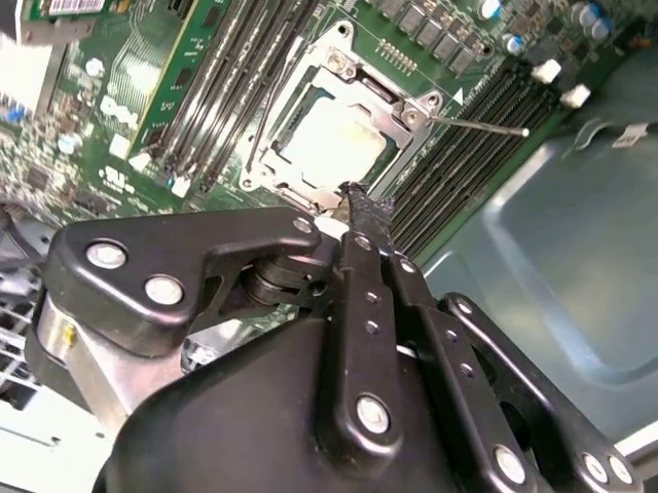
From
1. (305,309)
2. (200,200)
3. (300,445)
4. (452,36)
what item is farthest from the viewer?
(200,200)

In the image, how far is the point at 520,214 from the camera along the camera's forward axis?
211mm

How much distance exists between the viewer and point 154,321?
2.60 inches

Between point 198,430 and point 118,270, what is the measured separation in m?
0.03

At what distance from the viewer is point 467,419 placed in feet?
0.23

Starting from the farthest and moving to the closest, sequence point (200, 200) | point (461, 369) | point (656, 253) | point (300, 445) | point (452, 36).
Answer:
point (200, 200) > point (452, 36) > point (656, 253) > point (461, 369) > point (300, 445)

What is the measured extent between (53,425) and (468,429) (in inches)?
9.85

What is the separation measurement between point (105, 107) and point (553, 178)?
0.761 feet

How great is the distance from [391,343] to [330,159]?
149 millimetres

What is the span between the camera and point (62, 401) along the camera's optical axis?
240 mm

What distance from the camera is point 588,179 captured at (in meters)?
0.18

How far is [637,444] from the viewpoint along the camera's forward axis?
0.11 metres

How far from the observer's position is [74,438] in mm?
226

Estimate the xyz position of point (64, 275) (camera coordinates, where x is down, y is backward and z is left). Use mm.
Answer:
(5, -67, 43)

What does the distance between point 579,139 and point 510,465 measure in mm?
182

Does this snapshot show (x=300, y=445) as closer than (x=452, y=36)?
Yes

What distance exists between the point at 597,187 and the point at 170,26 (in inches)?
8.17

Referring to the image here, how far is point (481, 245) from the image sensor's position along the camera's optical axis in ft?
0.72

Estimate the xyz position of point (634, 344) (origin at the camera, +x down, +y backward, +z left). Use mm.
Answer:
(32, -130, -99)

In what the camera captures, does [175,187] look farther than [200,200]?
No

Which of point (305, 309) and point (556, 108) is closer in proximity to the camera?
point (305, 309)

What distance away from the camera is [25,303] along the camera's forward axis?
27.1 cm

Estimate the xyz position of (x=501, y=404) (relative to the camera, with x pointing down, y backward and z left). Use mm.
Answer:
(40, -101, -43)
